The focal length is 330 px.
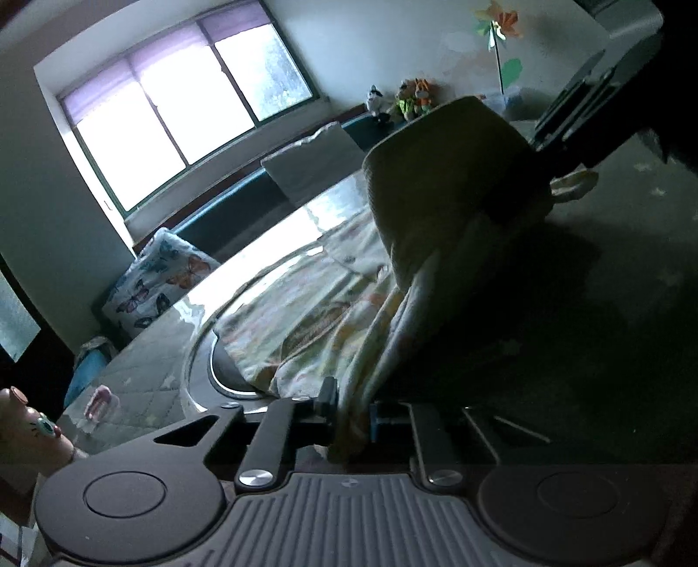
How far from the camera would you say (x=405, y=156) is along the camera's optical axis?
0.533ft

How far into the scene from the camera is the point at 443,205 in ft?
0.557

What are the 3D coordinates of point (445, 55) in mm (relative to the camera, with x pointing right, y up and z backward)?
(564, 1525, -1480)

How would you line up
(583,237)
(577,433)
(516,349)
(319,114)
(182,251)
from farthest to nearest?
1. (319,114)
2. (182,251)
3. (583,237)
4. (516,349)
5. (577,433)

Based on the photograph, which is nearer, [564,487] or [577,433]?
[564,487]

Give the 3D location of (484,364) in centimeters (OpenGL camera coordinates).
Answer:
(7.7, -3.4, -17.9)

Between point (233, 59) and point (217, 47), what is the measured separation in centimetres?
21.2

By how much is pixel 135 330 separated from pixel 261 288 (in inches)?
52.52

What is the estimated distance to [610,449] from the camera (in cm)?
10.4

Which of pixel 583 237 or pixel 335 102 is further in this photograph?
pixel 335 102

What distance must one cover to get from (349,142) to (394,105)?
513 mm

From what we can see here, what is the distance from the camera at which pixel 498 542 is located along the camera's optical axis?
0.041 meters

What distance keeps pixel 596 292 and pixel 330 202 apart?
1.683ft

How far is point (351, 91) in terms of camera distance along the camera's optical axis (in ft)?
7.659

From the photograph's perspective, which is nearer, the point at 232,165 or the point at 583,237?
the point at 583,237

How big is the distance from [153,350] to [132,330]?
1.194m

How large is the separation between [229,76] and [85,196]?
168.2 centimetres

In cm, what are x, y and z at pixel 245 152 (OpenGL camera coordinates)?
(-89.4, 128.9, -240.3)

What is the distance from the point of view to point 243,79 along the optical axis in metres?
2.290

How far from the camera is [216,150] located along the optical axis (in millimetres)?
2398

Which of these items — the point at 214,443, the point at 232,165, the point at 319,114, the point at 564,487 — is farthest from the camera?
the point at 319,114

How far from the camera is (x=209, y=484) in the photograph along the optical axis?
5.4cm

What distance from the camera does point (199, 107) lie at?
2.192 metres
